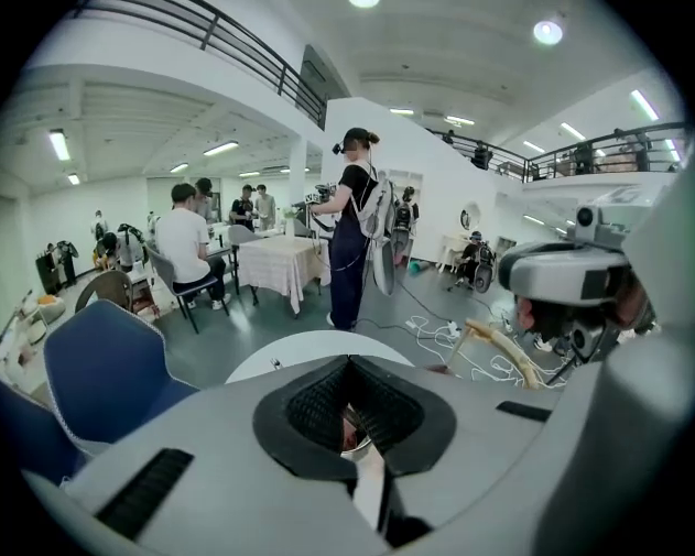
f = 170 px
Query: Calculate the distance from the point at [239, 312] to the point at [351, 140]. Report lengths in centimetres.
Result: 196.9 cm
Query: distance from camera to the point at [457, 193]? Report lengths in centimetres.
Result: 303.9 cm
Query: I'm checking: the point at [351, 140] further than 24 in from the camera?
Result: yes
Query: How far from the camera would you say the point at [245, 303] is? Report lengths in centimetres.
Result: 180.9 cm
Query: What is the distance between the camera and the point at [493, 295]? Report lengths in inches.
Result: 95.7 in
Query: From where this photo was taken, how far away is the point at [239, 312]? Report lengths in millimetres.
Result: 1650 mm
